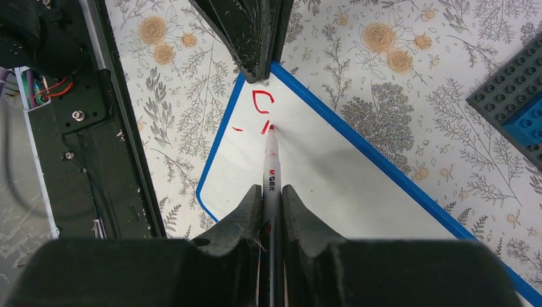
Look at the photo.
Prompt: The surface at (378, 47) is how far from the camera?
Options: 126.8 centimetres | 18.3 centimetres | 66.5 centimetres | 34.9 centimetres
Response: 34.9 centimetres

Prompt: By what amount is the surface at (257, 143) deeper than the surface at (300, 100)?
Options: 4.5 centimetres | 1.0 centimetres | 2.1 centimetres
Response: 4.5 centimetres

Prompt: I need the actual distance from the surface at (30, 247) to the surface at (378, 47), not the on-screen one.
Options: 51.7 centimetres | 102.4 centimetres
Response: 51.7 centimetres

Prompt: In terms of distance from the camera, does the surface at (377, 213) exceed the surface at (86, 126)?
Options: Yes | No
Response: No

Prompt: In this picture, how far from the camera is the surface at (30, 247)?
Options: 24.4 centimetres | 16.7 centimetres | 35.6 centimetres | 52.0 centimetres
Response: 35.6 centimetres

